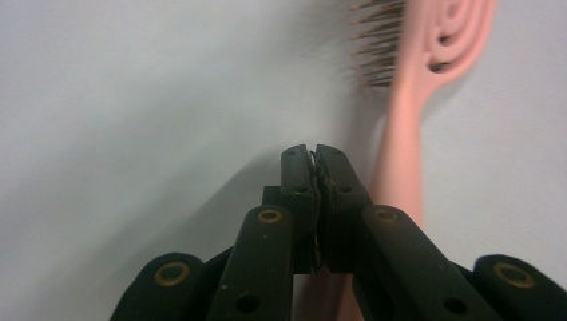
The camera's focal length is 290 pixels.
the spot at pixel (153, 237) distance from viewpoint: 10.7 cm.
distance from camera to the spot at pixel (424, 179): 12.3 cm.
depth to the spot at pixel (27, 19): 12.1 cm.
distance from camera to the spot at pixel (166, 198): 11.0 cm.
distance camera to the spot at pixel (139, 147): 11.3 cm.
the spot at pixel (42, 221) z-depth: 10.4 cm.
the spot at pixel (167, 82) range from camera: 12.1 cm.
